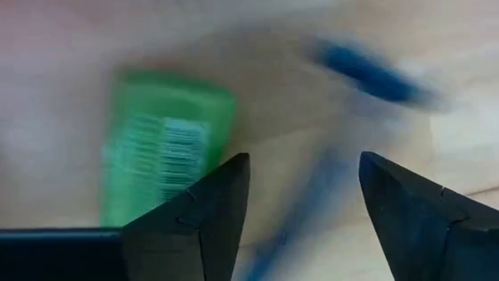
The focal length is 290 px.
Question: How far away is the green tube located at (165,152) from the hand's fingertips in millimeters?
Answer: 52mm

